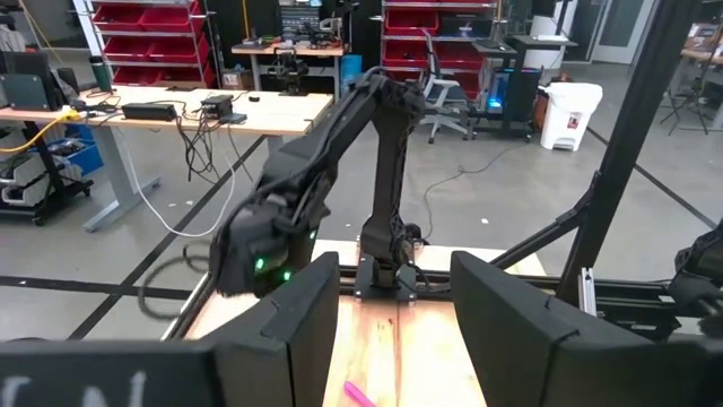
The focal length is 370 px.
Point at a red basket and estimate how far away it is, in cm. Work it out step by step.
Location: (116, 17)
Edges: (93, 18), (140, 18)
Span in the image = 140 - 93 = 47 px
Actual span: about 52.9 cm
Distance = focal length * actual span / span in the image = 370 * 52.9 / 47 = 416.4 cm
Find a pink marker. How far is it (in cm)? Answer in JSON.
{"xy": [353, 390], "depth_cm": 57.5}
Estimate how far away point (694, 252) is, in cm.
67.9
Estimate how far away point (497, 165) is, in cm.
338.7
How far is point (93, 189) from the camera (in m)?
2.876
